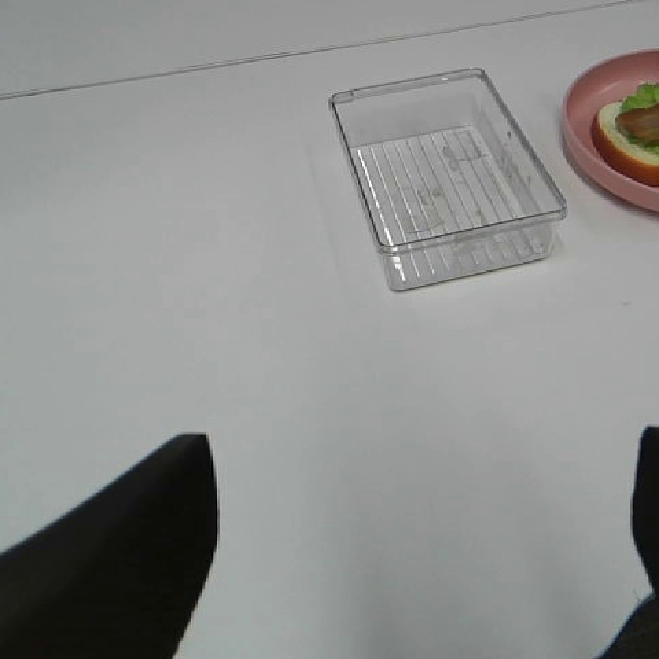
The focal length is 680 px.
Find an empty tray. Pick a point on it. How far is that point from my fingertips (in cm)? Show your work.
Where the fingertips would meet: pixel (422, 477), depth: about 12.1 cm
Empty tray: pixel (446, 180), depth: about 55.4 cm
Ahead = object depth - fingertip depth = 55.4 - 12.1 = 43.3 cm
Right of the fingertips: about 2.0 cm
Down from the fingertips: about -12.9 cm
Total distance = sqrt(ahead^2 + right^2 + down^2) = sqrt(43.3^2 + 2.0^2 + (-12.9)^2) = 45.2 cm
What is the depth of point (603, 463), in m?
0.39
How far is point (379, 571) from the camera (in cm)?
35.0
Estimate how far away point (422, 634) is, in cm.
32.9
